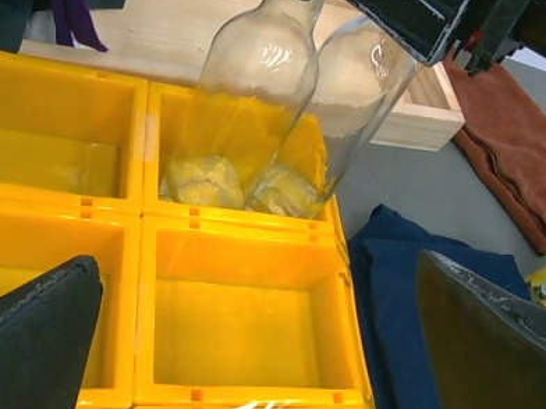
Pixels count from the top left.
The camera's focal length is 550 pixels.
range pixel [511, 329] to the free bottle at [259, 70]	9 inches.
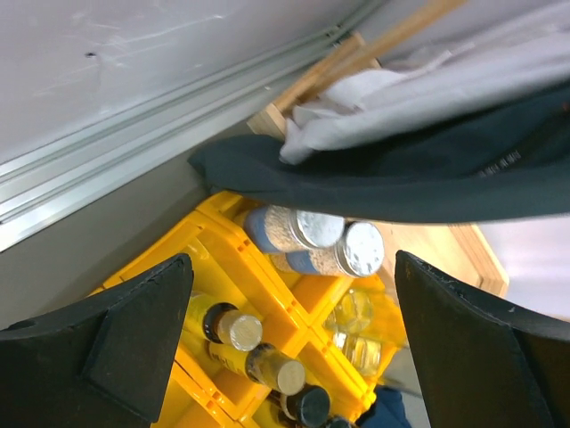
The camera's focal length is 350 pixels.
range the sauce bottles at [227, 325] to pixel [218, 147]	8 inches.
